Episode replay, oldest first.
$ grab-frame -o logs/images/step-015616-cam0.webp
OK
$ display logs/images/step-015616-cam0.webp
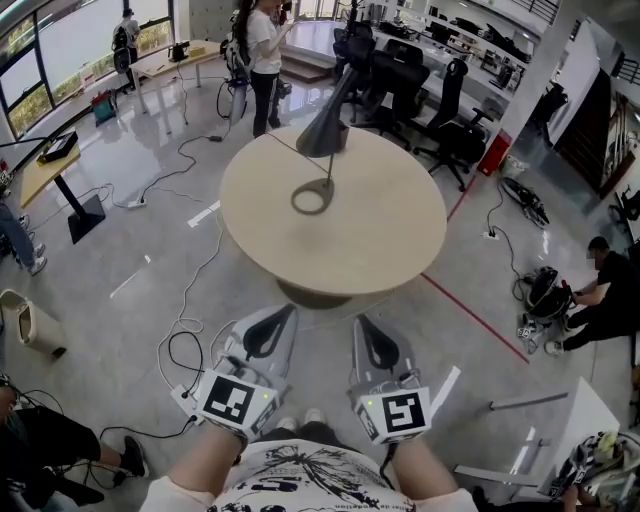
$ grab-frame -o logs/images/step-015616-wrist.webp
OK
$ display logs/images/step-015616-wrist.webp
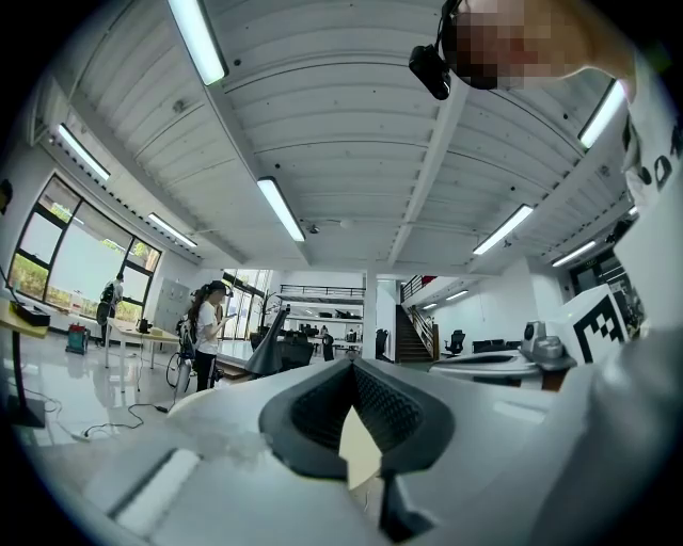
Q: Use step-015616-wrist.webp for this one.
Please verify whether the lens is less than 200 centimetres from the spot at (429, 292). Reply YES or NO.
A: NO
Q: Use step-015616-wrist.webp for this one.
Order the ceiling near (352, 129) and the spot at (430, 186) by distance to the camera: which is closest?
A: ceiling near (352, 129)
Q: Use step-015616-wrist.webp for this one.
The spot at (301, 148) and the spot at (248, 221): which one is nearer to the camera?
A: spot at (301, 148)
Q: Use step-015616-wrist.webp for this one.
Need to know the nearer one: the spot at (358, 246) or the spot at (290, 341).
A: spot at (290, 341)
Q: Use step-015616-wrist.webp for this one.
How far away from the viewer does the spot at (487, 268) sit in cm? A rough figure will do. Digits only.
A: 294
